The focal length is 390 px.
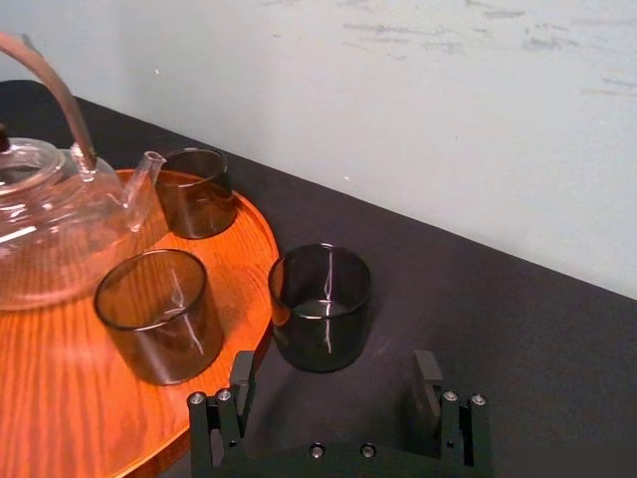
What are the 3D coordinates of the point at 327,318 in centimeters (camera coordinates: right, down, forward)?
(0.4, 4.2, 22.7)

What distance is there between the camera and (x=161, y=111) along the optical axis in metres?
0.56

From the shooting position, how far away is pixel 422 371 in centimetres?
16.4

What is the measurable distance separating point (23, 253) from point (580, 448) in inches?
14.64

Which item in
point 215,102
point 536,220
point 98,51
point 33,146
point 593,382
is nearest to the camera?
point 593,382

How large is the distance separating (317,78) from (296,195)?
121 mm

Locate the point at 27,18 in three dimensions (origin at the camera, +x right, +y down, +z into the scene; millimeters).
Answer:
(-478, -370, 636)

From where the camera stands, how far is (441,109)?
32.6 centimetres

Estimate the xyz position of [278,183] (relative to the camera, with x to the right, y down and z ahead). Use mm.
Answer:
(-48, -70, 448)

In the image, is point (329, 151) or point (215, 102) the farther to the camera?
point (215, 102)

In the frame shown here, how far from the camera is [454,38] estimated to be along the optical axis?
29.1 cm

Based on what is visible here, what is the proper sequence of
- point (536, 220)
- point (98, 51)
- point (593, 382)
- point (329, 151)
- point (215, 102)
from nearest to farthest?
1. point (593, 382)
2. point (536, 220)
3. point (329, 151)
4. point (215, 102)
5. point (98, 51)

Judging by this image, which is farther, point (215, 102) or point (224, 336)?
point (215, 102)

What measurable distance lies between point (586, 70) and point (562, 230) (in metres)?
0.12

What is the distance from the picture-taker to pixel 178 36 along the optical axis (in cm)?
45.5

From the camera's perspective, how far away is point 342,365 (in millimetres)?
258

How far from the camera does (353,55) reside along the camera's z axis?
13.53 inches

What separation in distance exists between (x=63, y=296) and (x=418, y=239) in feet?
0.98

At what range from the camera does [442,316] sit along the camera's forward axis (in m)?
0.29

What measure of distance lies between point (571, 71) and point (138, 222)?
343 millimetres

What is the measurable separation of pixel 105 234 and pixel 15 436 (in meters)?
0.14

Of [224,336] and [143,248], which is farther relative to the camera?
[143,248]

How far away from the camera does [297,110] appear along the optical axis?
41.3cm
